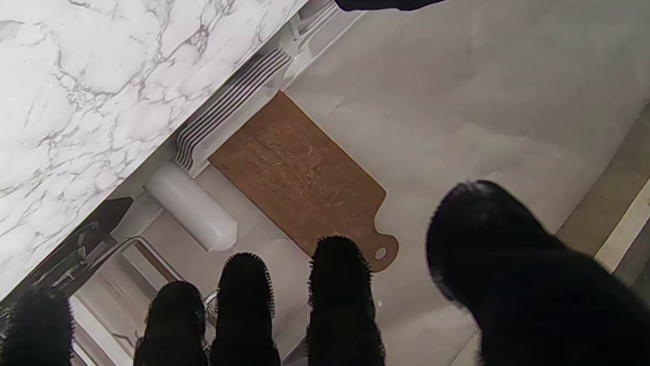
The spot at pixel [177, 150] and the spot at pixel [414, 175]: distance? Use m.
0.381 m
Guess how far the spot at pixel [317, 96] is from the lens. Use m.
0.717 m
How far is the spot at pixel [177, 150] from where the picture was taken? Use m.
0.641 m
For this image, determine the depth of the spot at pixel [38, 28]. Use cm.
19.9 cm
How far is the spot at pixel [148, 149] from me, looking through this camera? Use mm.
556 mm
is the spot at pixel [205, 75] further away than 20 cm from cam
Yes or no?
yes
